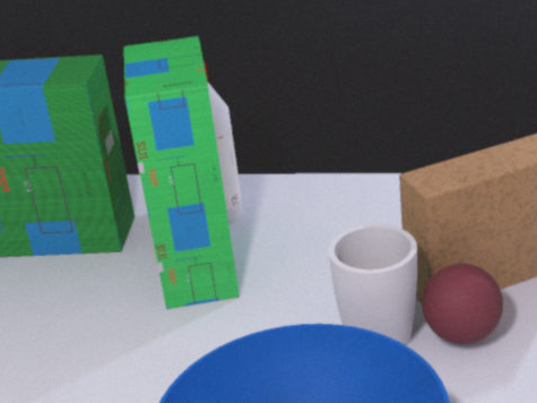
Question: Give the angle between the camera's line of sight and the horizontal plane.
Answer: about 30 deg

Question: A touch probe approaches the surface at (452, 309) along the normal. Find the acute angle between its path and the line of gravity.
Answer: about 63 deg

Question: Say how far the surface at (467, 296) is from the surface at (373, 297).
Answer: about 0.065 meters

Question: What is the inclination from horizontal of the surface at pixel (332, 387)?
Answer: about 55 deg

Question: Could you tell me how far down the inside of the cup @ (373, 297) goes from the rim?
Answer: about 0.076 meters

